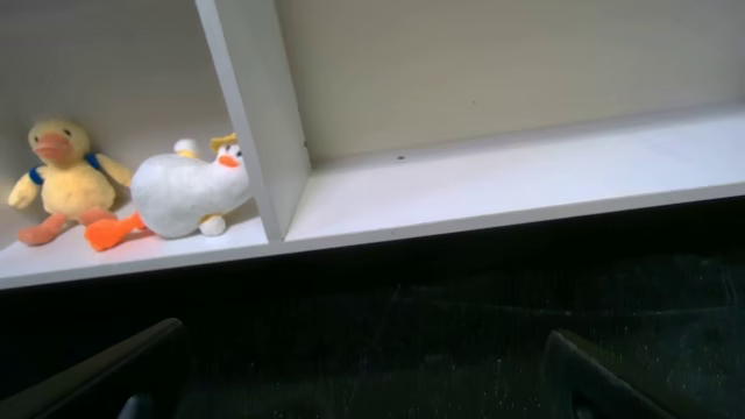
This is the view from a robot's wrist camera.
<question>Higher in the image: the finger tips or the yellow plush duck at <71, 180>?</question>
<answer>The yellow plush duck at <71, 180></answer>
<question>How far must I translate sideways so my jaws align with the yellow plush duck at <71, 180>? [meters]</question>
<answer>Left 0.321 m</answer>
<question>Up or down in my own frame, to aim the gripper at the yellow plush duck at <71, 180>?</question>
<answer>Down</answer>
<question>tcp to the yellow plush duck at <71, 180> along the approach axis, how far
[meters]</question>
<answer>0.288 m</answer>
